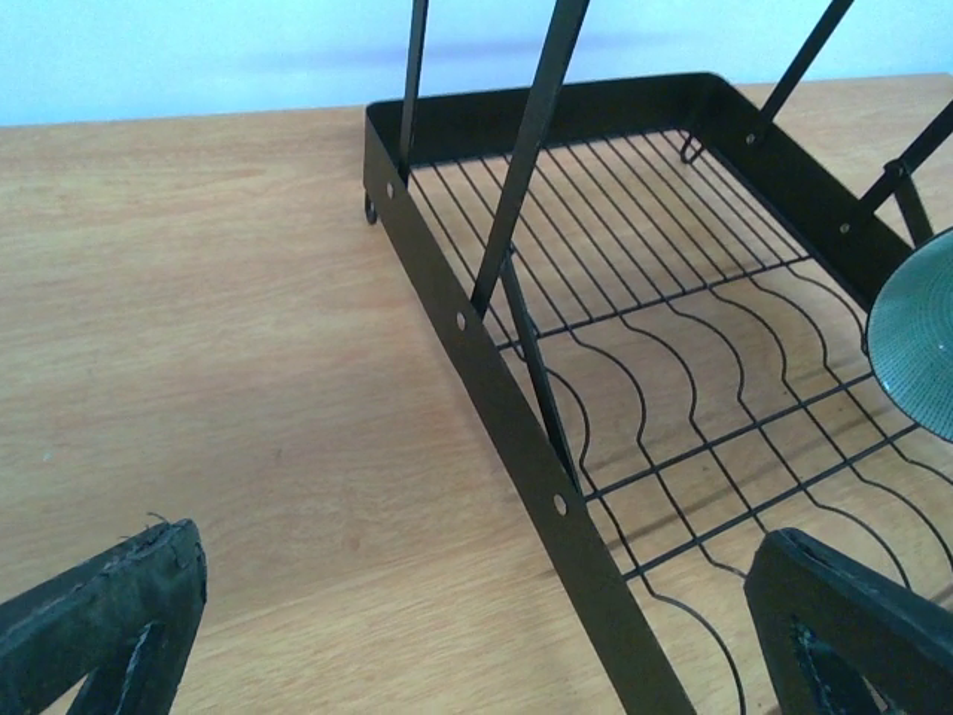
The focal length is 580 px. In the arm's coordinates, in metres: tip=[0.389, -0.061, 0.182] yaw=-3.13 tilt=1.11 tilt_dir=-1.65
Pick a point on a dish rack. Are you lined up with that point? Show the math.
Dish rack: at (663, 368)
Going straight down, the gripper lands at: (400, 694)
Gap right in the image ≈ 0.143 m
Gap up in the image ≈ 0.176 m
Image right, in the arm's axes = (cos(yaw), sin(yaw)) = (cos(-3.13), sin(-3.13)) = (-1.000, -0.012)
Image up, in the arm's axes = (-sin(yaw), cos(yaw)) = (0.012, -1.000)
Move = gap right × image right + gap up × image up = 0.143 × (-1.000, -0.012) + 0.176 × (0.012, -1.000) = (-0.141, -0.178) m
Target = tip + move = (0.389, -0.061) + (-0.141, -0.178) = (0.248, -0.239) m
Distance to move = √((-0.141)² + (-0.178)²) = 0.227 m
Lined up (within 0.02 m)? 0.227 ≥ 0.02, so no
